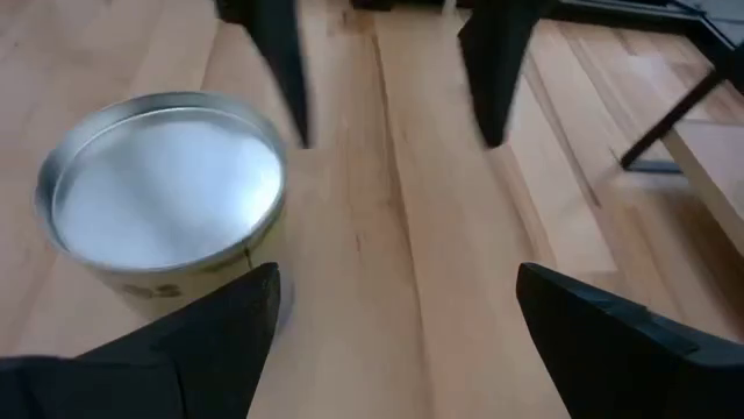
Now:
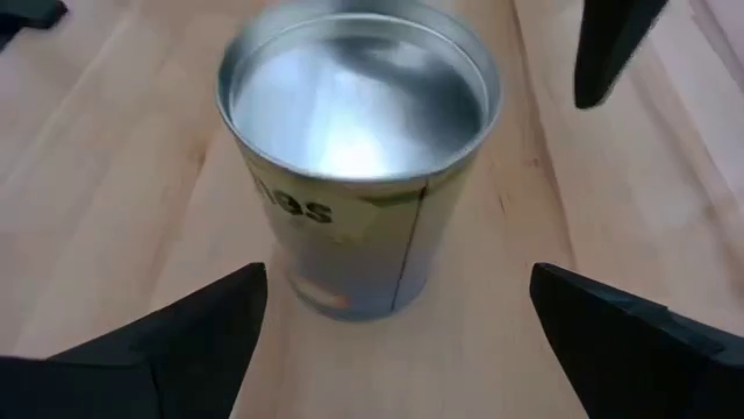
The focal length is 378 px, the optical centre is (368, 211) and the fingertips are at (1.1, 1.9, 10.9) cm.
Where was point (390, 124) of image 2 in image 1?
[206, 204]
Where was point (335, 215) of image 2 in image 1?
[182, 289]
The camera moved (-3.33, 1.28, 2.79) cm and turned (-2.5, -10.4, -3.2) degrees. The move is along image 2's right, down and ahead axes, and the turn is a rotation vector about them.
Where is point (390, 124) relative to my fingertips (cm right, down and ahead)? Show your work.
Same point in image 1: (206, 204)
Lens distortion: small
With the camera's turn undone = (206, 204) rotated by (2.5, 10.4, 3.2) degrees = (283, 182)
Shift in x = 283 - 390 = -107 px
Pixels from centre = 283 - 368 = -85 px
Depth = (focal length * move right - pixels from centre * move ahead) / shift = (378 * (-3.33) - (-85) * 2.79) / (-107) = (-1258.74 - (-237.15)) / (-107) = -1021.59 / (-107) = 9.5 cm
Right of the camera = (x - centre x) * depth / focal length = (390 - 368) * 9.5 / 378 = 0.6 cm
Down from the camera = (y - centre y) * depth / focal length = (124 - 211) * 9.5 / 378 = -2.2 cm
Offset = (right, down, depth) - fingertips = (0.6, -2.2, 9.5) - (1.1, 1.9, 10.9) = (-0.5, -4.1, -1.4) cm
If I closed now, would that point be between the fingertips? no
